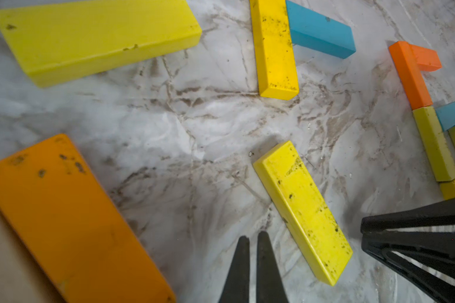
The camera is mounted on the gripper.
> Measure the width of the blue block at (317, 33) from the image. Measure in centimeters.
3.4
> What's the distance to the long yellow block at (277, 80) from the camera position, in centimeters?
14.9
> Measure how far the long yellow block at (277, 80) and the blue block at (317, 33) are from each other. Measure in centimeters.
7.8
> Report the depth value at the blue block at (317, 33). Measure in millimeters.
187
